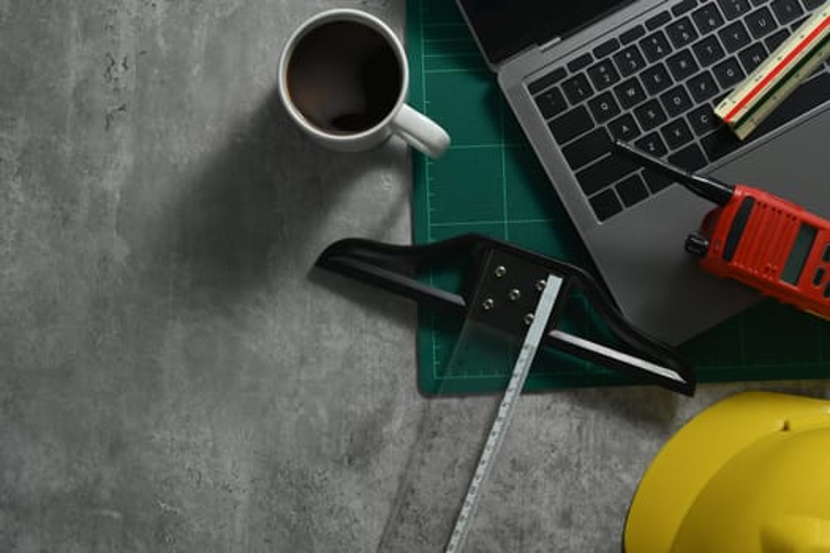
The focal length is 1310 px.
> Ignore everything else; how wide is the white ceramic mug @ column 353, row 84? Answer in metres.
~0.080 metres
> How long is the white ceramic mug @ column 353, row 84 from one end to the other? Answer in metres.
~0.115 metres
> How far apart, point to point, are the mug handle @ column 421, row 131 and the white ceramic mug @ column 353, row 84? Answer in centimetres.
~5.2 centimetres
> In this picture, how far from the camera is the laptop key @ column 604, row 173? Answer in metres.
~0.826 metres
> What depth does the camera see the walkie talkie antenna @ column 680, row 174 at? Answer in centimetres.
~78.5 centimetres
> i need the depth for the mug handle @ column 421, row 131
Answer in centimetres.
~79.1 centimetres
